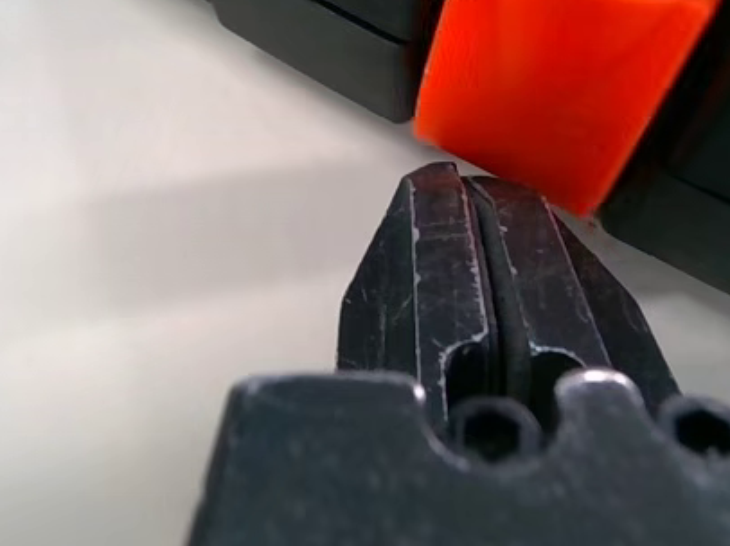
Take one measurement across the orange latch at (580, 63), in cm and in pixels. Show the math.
True size ≈ 2.7 cm
Edge pixels: (442, 6), (664, 99)
Apparent size = √((664 − 442)² + (99 − 6)²) = 241 px
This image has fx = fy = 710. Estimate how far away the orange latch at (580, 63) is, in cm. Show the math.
Depth = focal length × true size / apparent size = 710 × 2.7 / 241 = 8.0 cm
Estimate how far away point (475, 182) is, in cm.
8.3
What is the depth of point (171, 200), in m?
0.12
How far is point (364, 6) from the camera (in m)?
0.09
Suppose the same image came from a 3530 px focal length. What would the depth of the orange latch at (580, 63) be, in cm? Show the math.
Depth = focal length × true size / apparent size = 3530 × 2.7 / 241 = 39.5 cm
